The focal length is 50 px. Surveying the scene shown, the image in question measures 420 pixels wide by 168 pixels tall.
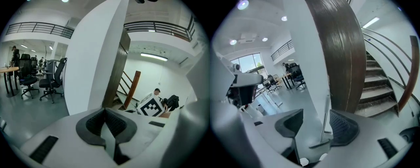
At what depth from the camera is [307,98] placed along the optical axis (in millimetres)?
1411

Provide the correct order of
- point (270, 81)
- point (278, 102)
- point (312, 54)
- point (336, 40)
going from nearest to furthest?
1. point (336, 40)
2. point (312, 54)
3. point (278, 102)
4. point (270, 81)

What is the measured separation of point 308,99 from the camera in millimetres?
1397

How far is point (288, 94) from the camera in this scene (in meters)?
1.939

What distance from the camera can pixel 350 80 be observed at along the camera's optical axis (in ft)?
0.511

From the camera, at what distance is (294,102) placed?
1391 millimetres

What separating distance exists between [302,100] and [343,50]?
150.3 centimetres

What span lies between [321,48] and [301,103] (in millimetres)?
1404

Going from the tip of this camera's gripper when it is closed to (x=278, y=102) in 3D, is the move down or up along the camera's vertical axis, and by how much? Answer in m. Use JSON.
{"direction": "down", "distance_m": 0.602}

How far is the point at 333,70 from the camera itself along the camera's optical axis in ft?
0.501

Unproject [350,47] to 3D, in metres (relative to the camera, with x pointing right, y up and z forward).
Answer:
(0.099, 0.112, 0.107)

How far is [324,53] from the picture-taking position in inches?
5.23

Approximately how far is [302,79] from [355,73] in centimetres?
192.8

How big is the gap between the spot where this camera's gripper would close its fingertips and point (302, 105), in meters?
1.303

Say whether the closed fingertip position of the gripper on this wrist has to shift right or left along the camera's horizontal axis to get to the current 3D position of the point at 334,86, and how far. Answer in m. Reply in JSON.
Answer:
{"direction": "right", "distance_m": 0.075}

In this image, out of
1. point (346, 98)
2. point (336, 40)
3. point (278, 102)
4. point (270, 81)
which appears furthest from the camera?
point (270, 81)

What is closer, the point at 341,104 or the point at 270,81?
the point at 341,104

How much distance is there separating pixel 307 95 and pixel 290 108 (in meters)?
0.622

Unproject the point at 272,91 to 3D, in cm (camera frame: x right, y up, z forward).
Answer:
(-321.0, -42.5, 289.9)

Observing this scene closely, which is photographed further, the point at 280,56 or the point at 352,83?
the point at 280,56

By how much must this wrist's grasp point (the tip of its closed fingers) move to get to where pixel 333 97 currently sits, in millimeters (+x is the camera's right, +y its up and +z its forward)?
(79, 0, 97)

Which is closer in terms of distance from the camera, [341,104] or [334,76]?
[334,76]

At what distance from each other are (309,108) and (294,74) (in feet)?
5.540

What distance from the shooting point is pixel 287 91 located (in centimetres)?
220.3

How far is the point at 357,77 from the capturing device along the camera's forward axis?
0.469 feet

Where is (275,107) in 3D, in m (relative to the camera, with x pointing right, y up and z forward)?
(-1.405, -0.767, 1.303)

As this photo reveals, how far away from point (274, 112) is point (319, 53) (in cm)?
187.5
